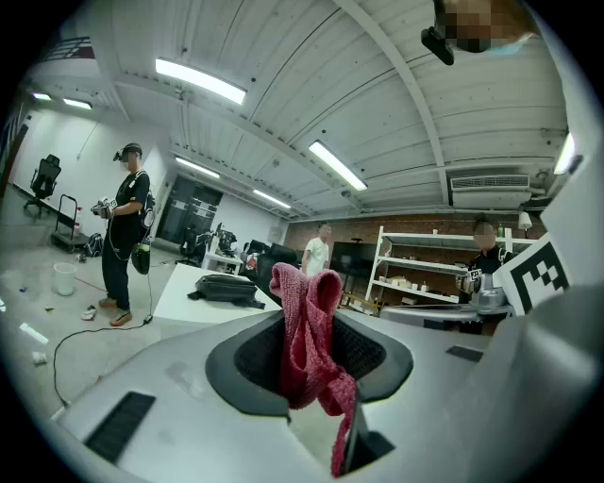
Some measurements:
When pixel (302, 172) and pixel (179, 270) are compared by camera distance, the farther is pixel (302, 172).
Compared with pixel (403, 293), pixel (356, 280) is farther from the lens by 0.81 metres.
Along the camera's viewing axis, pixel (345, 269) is 3.05 metres out.
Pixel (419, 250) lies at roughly 2.25 metres from the camera.
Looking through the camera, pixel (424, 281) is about 1.87 metres away.
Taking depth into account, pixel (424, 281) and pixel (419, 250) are 0.65 metres apart.
